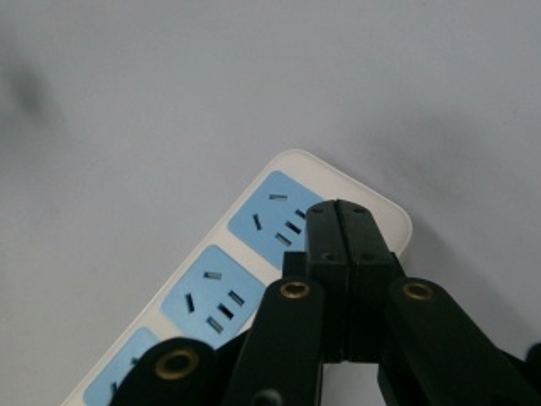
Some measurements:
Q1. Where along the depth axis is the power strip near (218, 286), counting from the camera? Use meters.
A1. 0.149

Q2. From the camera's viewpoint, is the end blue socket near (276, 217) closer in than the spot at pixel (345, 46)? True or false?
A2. True.

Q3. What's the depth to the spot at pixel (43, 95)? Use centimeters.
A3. 28.1

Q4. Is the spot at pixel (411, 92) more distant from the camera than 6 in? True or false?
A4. True.

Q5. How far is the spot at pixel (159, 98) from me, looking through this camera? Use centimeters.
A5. 24.6

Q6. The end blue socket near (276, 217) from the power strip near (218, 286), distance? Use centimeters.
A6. 3.6

